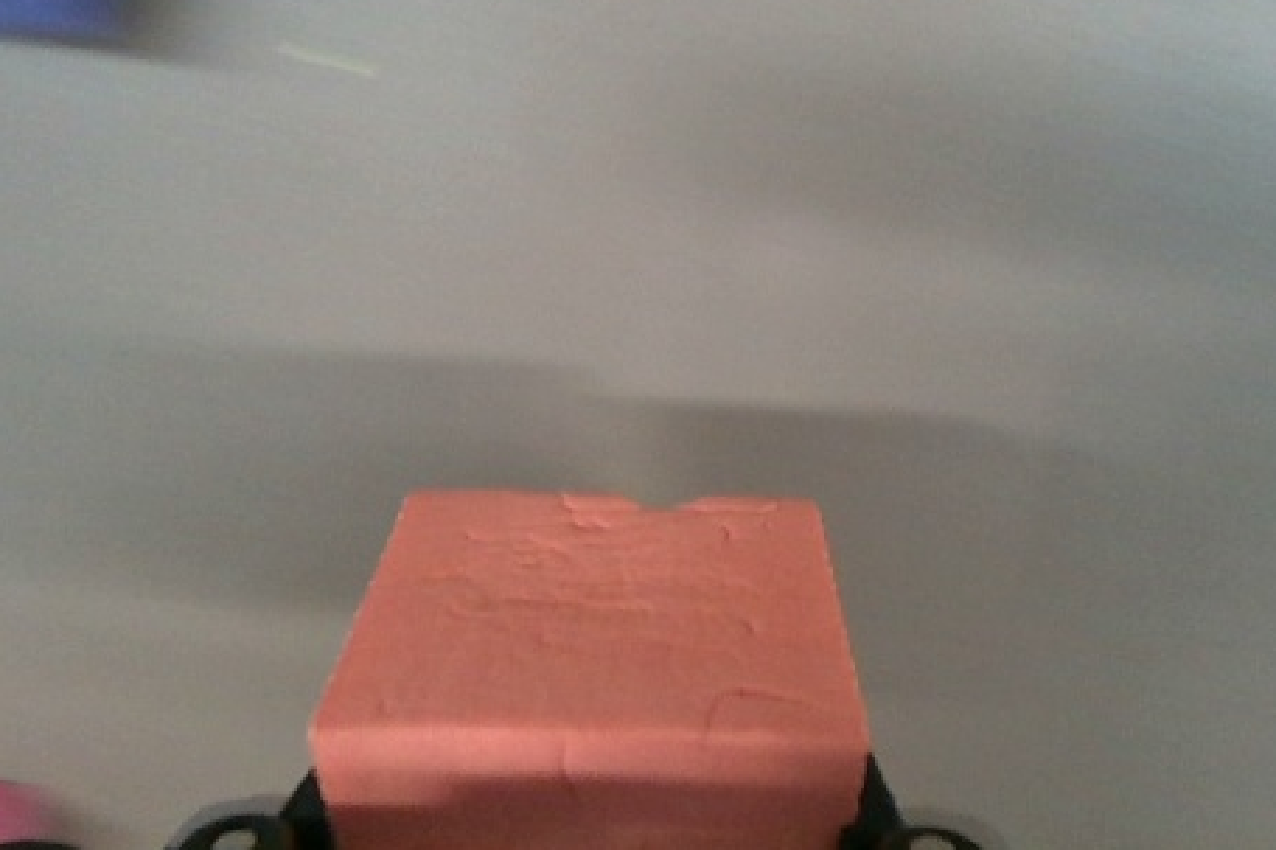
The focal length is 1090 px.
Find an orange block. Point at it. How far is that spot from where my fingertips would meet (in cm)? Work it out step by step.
Where the fingertips would meet: pixel (608, 785), depth: about 16.4 cm
Orange block: pixel (590, 727), depth: about 11.6 cm
Forward = object depth - fingertip depth = 11.6 - 16.4 = -4.8 cm
Right of the fingertips: about 0.1 cm
Down from the fingertips: about -2.5 cm
Straight-line distance = sqrt(forward^2 + right^2 + down^2) = sqrt((-4.8)^2 + 0.1^2 + (-2.5)^2) = 5.4 cm
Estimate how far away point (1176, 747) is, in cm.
26.7
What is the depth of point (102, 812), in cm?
28.0
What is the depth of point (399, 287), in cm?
23.5
